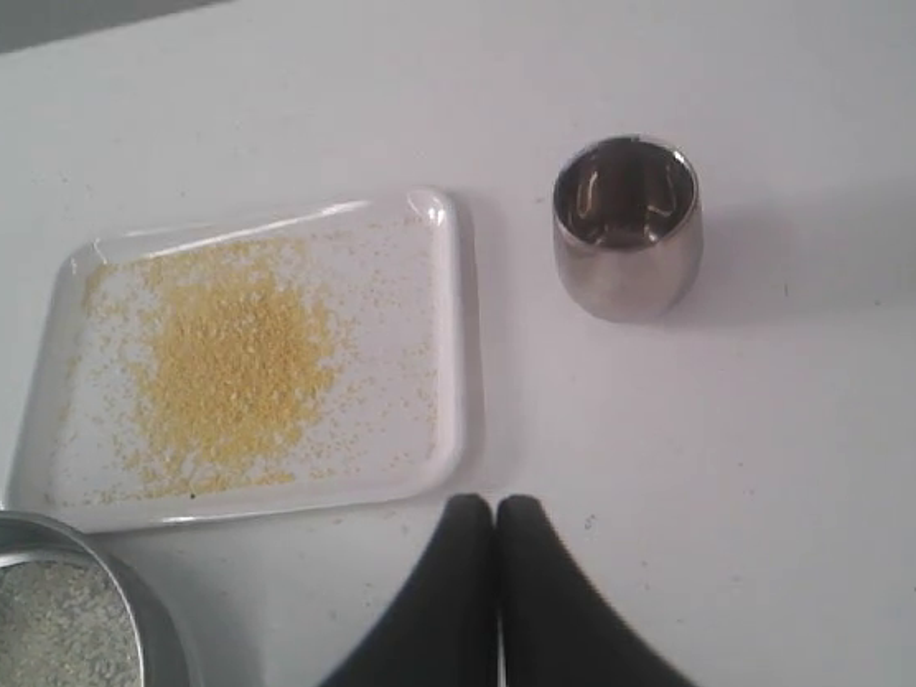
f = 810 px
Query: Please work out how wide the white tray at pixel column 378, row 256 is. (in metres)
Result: 0.264 metres
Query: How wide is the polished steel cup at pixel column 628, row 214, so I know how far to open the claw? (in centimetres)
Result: 7.0 centimetres
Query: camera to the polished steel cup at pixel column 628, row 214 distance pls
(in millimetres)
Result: 441 millimetres
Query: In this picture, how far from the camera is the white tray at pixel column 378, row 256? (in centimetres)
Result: 50.0 centimetres
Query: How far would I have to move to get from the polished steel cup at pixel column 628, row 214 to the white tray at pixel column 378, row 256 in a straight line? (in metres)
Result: 0.156 metres
